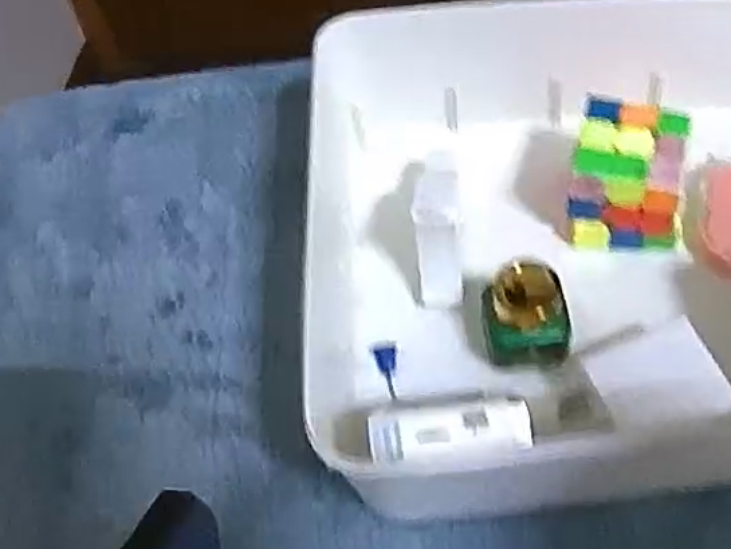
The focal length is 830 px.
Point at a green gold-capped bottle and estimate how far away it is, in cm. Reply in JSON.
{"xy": [527, 314], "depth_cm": 35.6}
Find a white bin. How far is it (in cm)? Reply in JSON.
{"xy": [668, 469], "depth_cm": 31.2}
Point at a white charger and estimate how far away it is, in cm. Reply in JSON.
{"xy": [661, 388], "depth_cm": 34.3}
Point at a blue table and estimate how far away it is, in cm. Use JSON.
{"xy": [158, 355], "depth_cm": 38.7}
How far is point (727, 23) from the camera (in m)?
0.424
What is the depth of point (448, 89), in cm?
44.5
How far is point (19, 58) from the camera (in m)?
1.197
